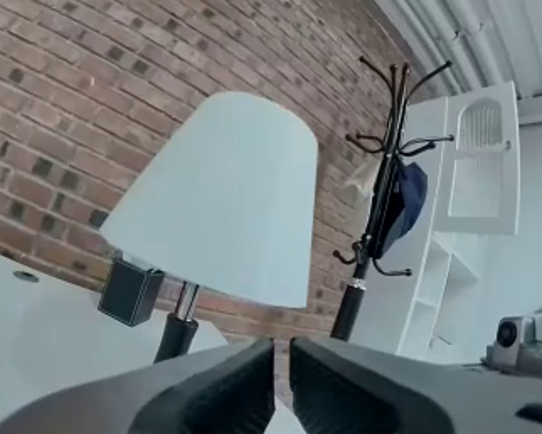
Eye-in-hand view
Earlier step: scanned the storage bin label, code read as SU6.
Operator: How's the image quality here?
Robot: It's a bit soft and low-res, with muted colours, but the main objects are easy to make out.
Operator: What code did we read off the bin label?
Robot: SU6
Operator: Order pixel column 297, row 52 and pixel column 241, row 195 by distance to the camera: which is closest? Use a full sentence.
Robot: Checking pixel column 297, row 52 against pixel column 241, row 195, the one with less depth is pixel column 241, row 195.
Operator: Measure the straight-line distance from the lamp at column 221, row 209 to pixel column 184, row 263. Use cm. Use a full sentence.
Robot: The lamp at column 221, row 209 and pixel column 184, row 263 are 4.5 centimetres apart.
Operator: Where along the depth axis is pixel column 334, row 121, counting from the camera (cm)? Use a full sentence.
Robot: The estimated depth of pixel column 334, row 121 from the camera is 97.5 centimetres.
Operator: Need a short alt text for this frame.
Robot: Tilted wrist-camera view of a lamp and coat stand
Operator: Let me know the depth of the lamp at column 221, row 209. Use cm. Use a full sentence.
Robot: In this image, the depth of the lamp at column 221, row 209 is roughly 17.6 centimetres.
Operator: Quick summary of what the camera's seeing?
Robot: A tilted indoor view with a white-shaded lamp, a black coat stand, a white cabinet and a brick wall, with dark gripper fingers at the bottom edge.
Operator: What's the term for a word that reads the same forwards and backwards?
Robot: A palindrome
